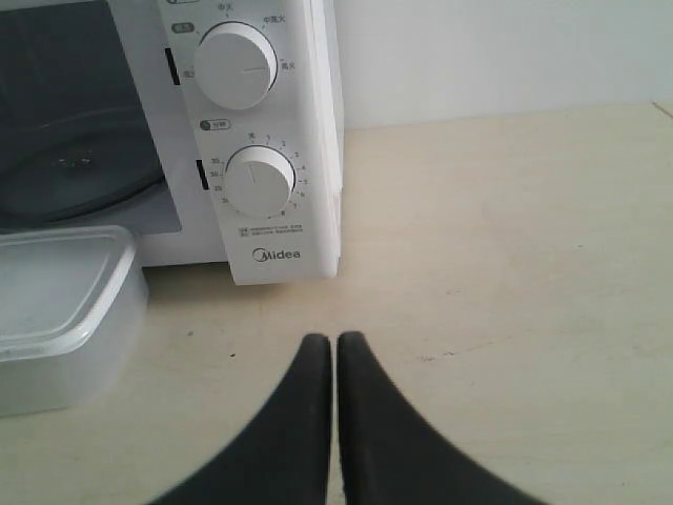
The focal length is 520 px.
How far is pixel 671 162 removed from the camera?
0.534 meters

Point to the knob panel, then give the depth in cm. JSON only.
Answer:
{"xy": [252, 137], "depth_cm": 33.9}

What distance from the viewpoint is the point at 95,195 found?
1.470 feet

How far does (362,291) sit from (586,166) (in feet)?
0.973

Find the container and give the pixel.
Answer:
(59, 315)

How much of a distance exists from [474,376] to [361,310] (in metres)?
0.096

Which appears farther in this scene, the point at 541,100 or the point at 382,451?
the point at 541,100

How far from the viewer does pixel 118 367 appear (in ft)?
1.175

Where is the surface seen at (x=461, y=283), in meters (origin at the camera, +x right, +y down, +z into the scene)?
(0.099, 0.042, 0.405)

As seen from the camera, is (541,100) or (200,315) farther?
(541,100)

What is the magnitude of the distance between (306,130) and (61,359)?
0.203 metres

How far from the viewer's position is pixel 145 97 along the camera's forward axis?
1.068ft

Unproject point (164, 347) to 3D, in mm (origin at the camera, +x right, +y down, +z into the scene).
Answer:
(-121, 84, 370)

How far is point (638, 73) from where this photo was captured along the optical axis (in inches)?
24.96

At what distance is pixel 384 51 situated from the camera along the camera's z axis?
620mm

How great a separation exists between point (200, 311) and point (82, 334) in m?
0.095

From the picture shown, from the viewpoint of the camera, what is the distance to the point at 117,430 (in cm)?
31.6

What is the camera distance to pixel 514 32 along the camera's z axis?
23.84 inches

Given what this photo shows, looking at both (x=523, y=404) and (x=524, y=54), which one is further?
(x=524, y=54)
